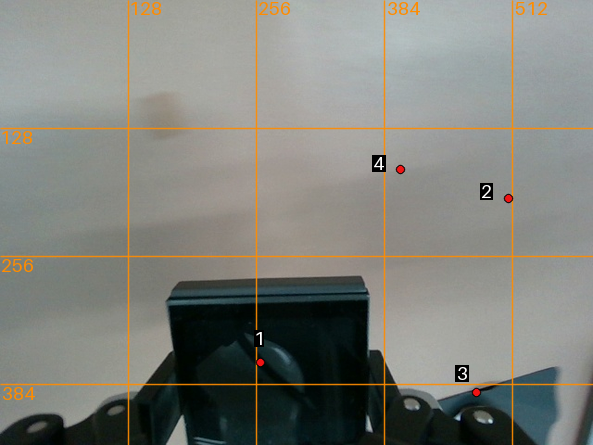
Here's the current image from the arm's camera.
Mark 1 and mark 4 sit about 8.5 in from each other.
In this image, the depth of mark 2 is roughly 13.0 in.
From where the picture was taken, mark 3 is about 16.6 in away.
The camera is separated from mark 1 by 5.3 in.
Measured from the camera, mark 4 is 11.7 in away.
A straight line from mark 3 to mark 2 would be 9.5 in long.
